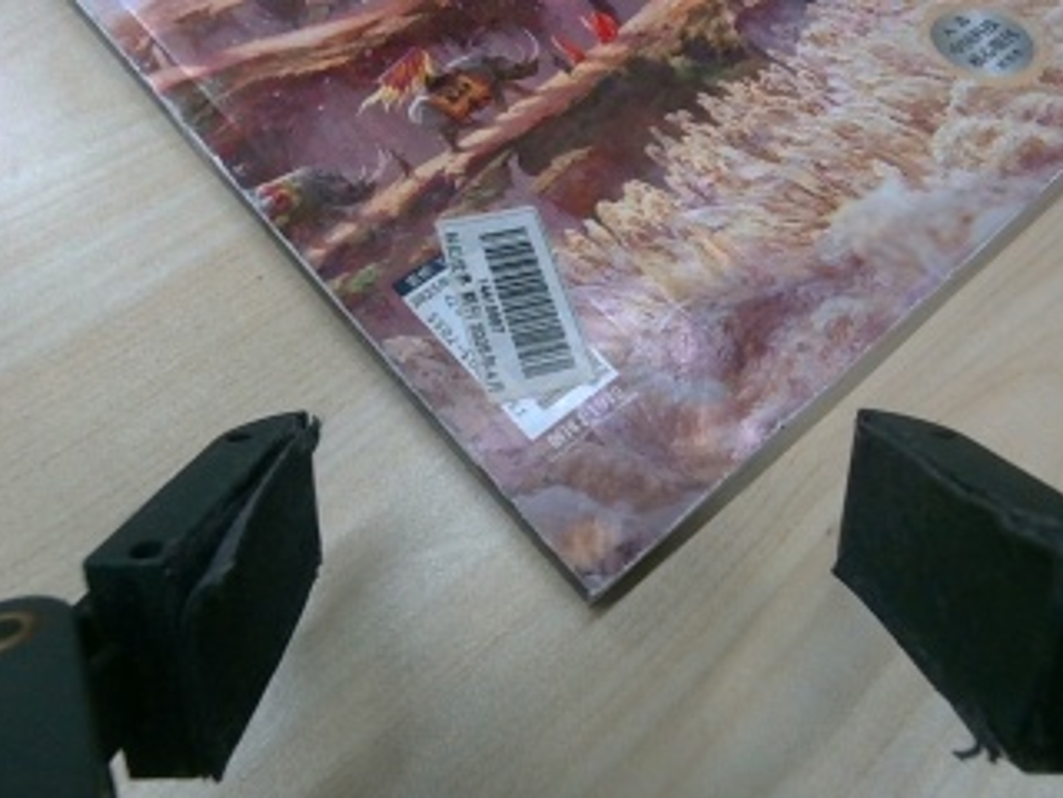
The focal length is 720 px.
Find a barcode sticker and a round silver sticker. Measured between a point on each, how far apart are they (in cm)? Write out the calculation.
Barcode sticker: at (513, 304), depth ≈ 12.9 cm
Round silver sticker: at (981, 41), depth ≈ 17.1 cm
Difference across the image ≈ 13.1 cm
Depth difference = 17.1 - 12.9 = 4.2 cm
Total distance = √(difference across the image² + depth difference²) = √(13.1² + 4.2²) = 13.8 cm
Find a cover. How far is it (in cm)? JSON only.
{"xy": [626, 204], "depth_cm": 14.1}
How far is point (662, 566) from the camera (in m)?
0.115
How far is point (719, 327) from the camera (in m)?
0.129
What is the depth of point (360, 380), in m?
0.128
